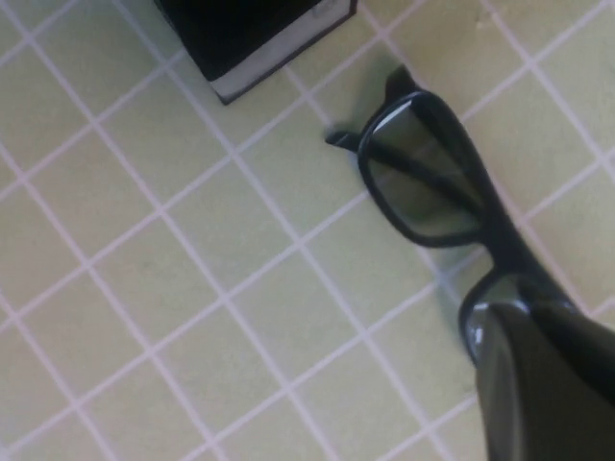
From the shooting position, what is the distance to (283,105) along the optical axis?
0.258 meters

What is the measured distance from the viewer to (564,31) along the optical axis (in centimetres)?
25.0

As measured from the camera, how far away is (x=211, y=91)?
0.258 metres

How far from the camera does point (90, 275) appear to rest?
0.866 feet

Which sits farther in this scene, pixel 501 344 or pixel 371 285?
pixel 371 285

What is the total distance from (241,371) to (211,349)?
0.054 feet

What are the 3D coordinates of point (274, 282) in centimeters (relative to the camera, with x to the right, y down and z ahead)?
(-1.4, 1.8, 25.9)

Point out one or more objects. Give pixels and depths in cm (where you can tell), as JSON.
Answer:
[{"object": "glasses", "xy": [423, 183]}, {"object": "case", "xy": [255, 39], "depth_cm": 22.0}]

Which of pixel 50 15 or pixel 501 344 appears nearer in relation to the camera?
pixel 501 344

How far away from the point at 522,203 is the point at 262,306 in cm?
12.1

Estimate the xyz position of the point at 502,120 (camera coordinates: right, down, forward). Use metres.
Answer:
(0.084, -0.053, 0.252)

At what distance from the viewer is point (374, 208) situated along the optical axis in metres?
0.256

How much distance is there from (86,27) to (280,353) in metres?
0.168

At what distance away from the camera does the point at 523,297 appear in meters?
0.242

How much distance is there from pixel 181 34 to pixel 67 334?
14.2 centimetres

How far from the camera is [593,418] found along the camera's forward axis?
0.049 meters

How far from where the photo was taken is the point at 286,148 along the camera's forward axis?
259mm
